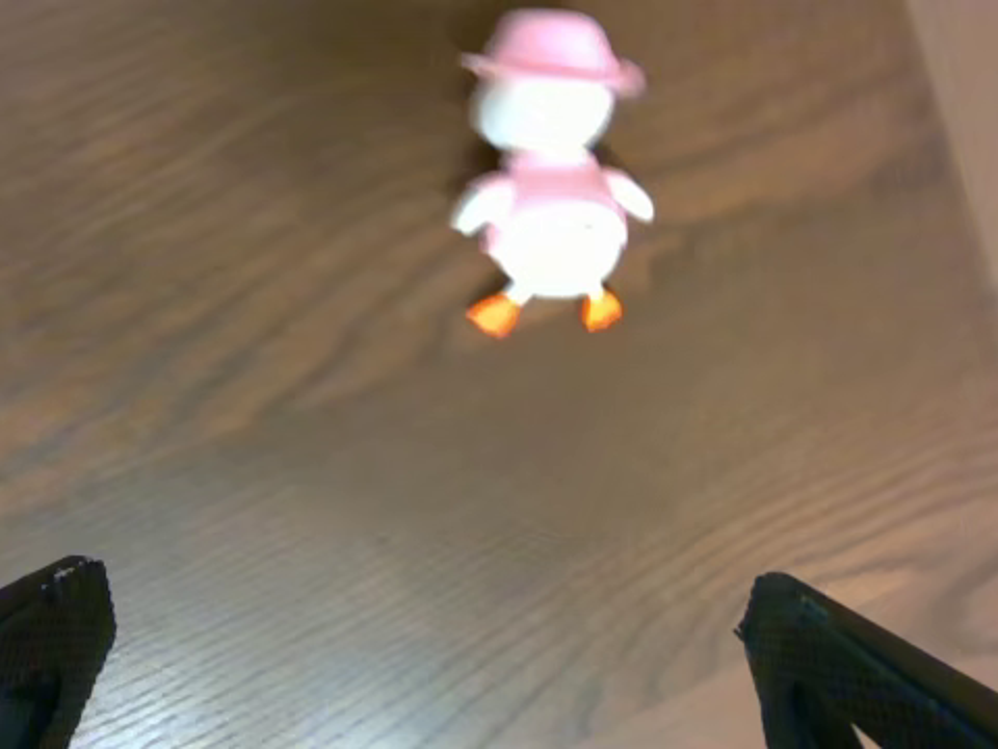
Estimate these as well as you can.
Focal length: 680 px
To aim directly at the pink duck, the end effector must shift, in its own camera frame, up.
Looking down the gripper's axis, the fingertips are behind the pink duck by 0.178 meters.
From the hand's current position, the pink duck is to the right.
